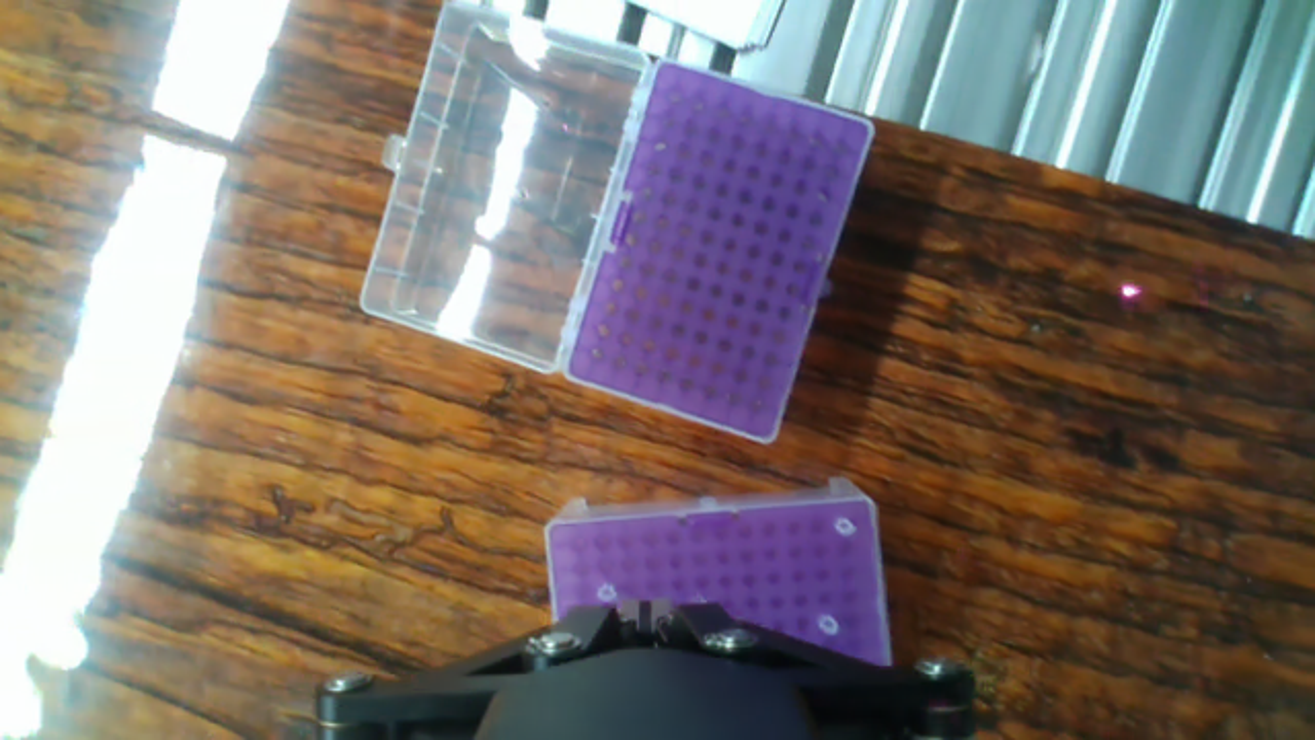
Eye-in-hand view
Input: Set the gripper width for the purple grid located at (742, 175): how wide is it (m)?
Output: 0.078 m or so.
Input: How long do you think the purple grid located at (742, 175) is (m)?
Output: Roughly 0.118 m at its longest.
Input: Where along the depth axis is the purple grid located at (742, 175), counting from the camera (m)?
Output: It's 0.338 m away.
